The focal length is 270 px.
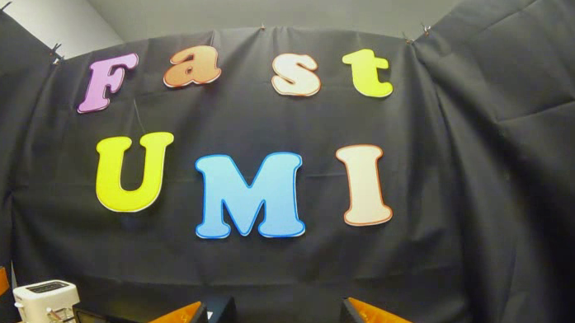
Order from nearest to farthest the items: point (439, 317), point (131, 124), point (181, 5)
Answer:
point (439, 317), point (131, 124), point (181, 5)

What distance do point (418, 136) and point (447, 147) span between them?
12.0 centimetres

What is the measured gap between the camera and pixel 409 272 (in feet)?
2.319

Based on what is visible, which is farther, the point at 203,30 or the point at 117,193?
the point at 203,30

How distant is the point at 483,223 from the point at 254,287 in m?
0.754

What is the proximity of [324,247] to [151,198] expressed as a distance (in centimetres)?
57.6

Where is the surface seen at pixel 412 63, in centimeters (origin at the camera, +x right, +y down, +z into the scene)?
(55.3, -50.6, 100.8)

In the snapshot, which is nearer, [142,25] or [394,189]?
[394,189]

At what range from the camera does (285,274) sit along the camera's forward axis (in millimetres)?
709

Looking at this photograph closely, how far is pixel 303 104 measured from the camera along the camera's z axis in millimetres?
888

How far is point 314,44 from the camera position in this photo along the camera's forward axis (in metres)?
1.006

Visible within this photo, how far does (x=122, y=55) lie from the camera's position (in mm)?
930

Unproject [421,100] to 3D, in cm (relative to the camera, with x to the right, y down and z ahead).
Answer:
(52.2, -28.4, 92.2)

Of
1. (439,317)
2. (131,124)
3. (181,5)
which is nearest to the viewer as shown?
(439,317)

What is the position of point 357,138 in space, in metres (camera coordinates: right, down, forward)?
(0.232, -0.089, 0.855)

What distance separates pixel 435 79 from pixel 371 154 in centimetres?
50.9

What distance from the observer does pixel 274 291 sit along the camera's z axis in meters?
0.690

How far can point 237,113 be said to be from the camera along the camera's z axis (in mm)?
865

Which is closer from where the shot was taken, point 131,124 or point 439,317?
point 439,317

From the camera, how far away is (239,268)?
713 millimetres

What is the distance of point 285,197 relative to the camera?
78.0 centimetres

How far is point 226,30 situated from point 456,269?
1.384 m

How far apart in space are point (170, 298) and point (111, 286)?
378mm
